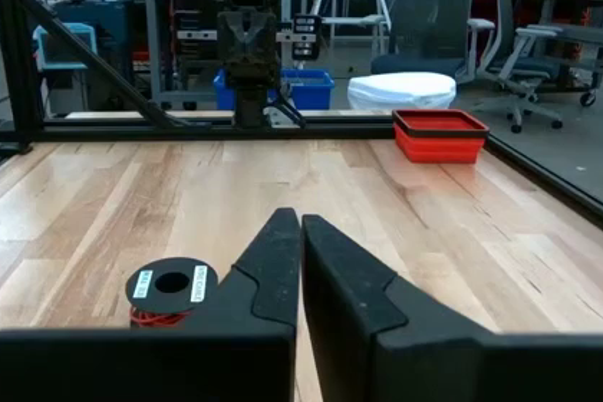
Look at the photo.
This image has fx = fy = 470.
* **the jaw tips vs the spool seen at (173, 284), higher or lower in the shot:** higher
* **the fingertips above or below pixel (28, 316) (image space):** above
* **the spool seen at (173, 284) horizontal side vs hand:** left
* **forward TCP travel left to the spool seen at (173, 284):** 196mm
